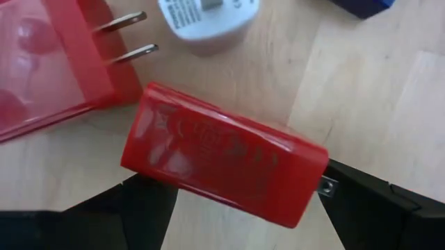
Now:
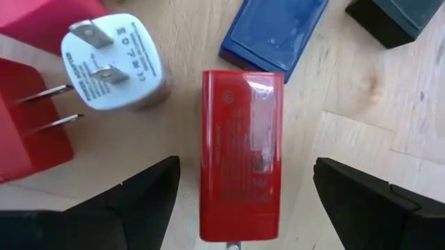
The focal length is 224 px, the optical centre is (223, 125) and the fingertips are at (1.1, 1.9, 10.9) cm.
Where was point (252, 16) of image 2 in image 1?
out of view
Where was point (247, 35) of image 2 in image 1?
out of view
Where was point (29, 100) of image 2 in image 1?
[104, 28]
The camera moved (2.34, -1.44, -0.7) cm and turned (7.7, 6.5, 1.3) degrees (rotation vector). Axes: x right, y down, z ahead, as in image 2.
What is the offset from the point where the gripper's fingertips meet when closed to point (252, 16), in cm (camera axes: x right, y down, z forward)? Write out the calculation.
In image 1: out of view, so can't triangulate
Depth by eye ≈ 9.7 cm
Right of the camera = (x - centre x) * depth / focal length = (252 - 223) * 9.7 / 224 = 1.3 cm
Down from the camera = (y - centre y) * depth / focal length = (16 - 125) * 9.7 / 224 = -4.7 cm
From the fingertips = (right, down, depth) - fingertips = (1.3, -4.7, 9.7) - (1.1, 1.9, 10.9) = (0.2, -6.6, -1.2) cm
Between the fingers? no
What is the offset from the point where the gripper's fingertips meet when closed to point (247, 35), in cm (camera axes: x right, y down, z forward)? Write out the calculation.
In image 1: out of view, so can't triangulate
Depth by eye ≈ 9.8 cm
Right of the camera = (x - centre x) * depth / focal length = (247 - 223) * 9.8 / 224 = 1.1 cm
Down from the camera = (y - centre y) * depth / focal length = (35 - 125) * 9.8 / 224 = -3.9 cm
From the fingertips = (right, down, depth) - fingertips = (1.1, -3.9, 9.8) - (1.1, 1.9, 10.9) = (0.0, -5.8, -1.1) cm
Between the fingers? no
